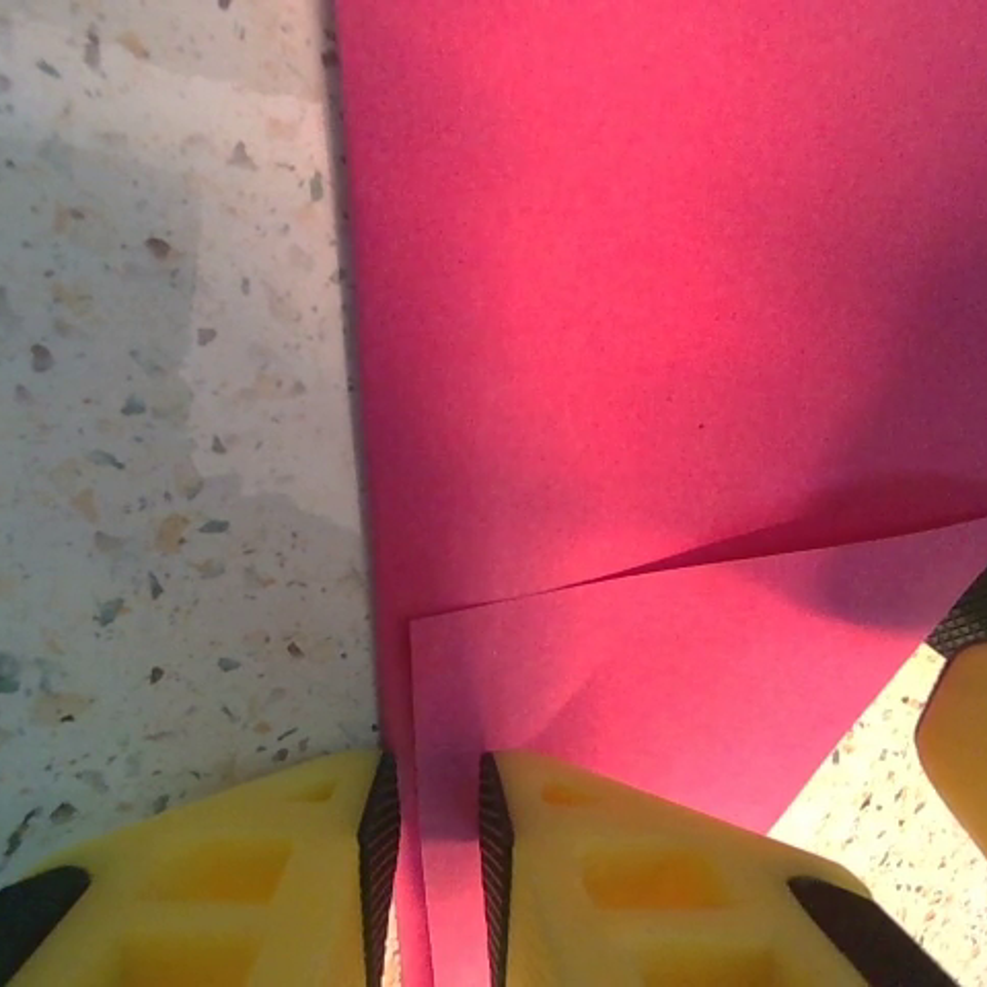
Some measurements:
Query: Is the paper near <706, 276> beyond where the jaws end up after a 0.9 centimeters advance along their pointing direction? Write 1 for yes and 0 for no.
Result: 1
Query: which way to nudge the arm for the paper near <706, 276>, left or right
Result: That's right.
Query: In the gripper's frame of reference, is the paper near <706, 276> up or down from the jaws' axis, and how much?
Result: Go 5.4 centimeters up.
